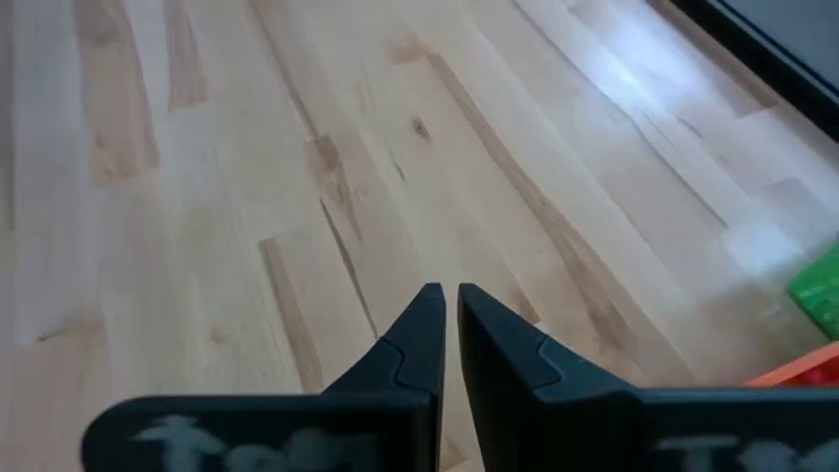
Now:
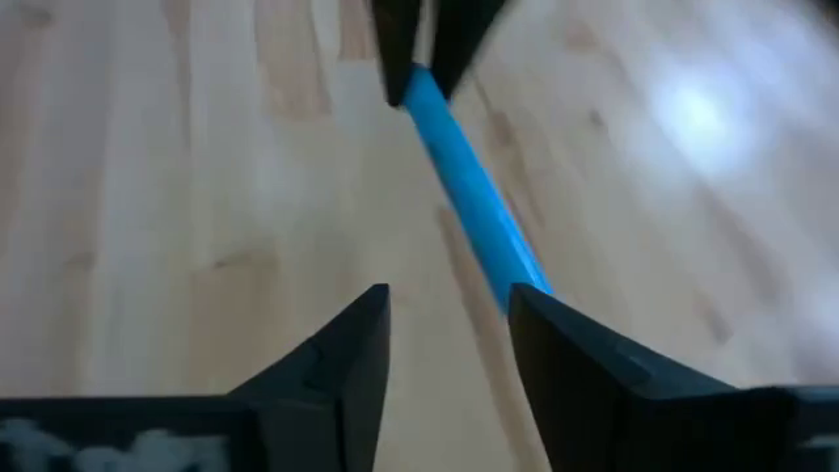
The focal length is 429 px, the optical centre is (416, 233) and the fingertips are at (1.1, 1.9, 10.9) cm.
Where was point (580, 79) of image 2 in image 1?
[403, 90]
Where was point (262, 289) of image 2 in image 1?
[88, 355]
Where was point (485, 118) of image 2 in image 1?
[309, 143]
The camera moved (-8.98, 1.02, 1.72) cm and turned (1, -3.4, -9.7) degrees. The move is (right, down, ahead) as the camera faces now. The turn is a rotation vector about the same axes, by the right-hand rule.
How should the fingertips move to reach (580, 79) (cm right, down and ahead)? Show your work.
Same point in image 1: (403, 90)
Lens distortion: small
Without the rotation = (403, 90) rotated by (-1, 3.4, 9.7) degrees = (452, 100)
Shift in x = 452 − 580 = -128 px
Pixels from centre = 452 − 416 = 36 px
Depth = (focal length × move right − pixels from centre × move ahead) / shift = (429 × (-8.98) − 36 × 1.72) / (-128) = (-3852.42 − 61.92) / (-128) = -3914.34 / (-128) = 30.6 cm
Right of the camera = (x − centre x) × depth / focal length = (580 − 416) × 30.6 / 429 = 11.7 cm
Down from the camera = (y − centre y) × depth / focal length = (79 − 233) × 30.6 / 429 = -11.0 cm
From the fingertips = (right, down, depth) − fingertips = (11.7, -11.0, 30.6) − (1.1, 1.9, 10.9) = (10.6, -12.9, 19.7) cm
Would the fingertips close on that exact spot? no
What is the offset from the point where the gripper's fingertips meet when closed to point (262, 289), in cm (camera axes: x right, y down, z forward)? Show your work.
Same point in image 1: (88, 355)
Lens distortion: small
Without the rotation = (88, 355) rotated by (-1, 3.4, 9.7) degrees = (110, 305)
Shift in x = 110 − 262 = -152 px
Pixels from centre = 110 − 416 = -306 px
Depth = (focal length × move right − pixels from centre × move ahead) / shift = (429 × (-8.98) − (-306) × 1.72) / (-152) = (-3852.42 − (-526.32)) / (-152) = -3326.1 / (-152) = 21.9 cm
Right of the camera = (x − centre x) × depth / focal length = (262 − 416) × 21.9 / 429 = -7.9 cm
Down from the camera = (y − centre y) × depth / focal length = (289 − 233) × 21.9 / 429 = 2.9 cm
From the fingertips = (right, down, depth) − fingertips = (-7.9, 2.9, 21.9) − (1.1, 1.9, 10.9) = (-9.0, 1.0, 11.0) cm
Would the fingertips close on that exact spot? no
